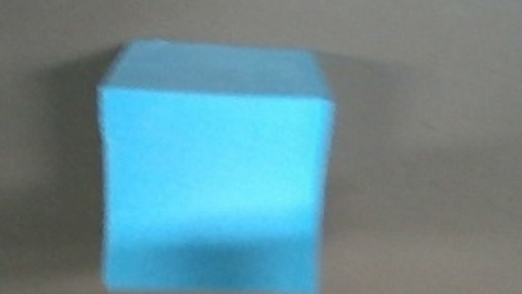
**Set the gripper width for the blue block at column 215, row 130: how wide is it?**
5.7 cm.

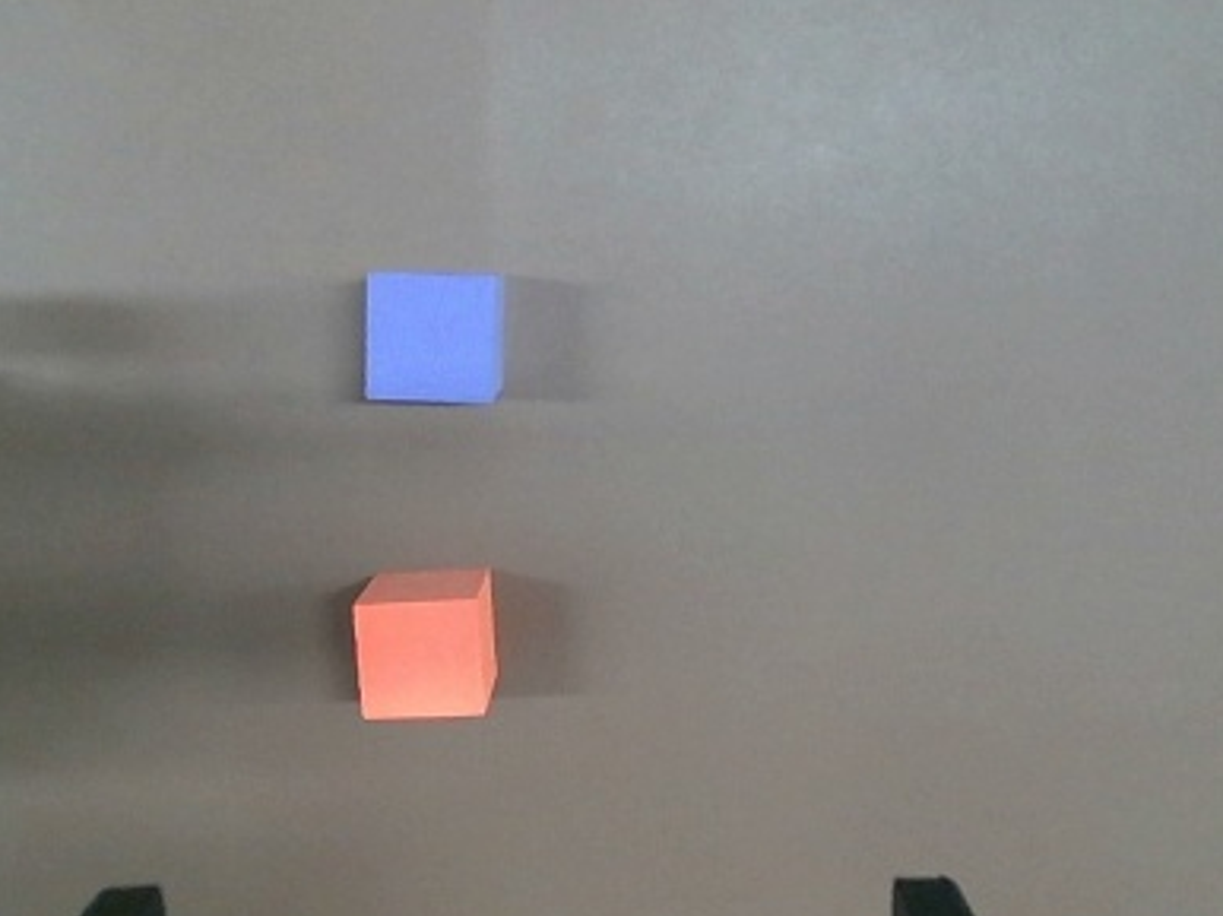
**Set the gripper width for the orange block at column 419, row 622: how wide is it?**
6.8 cm.

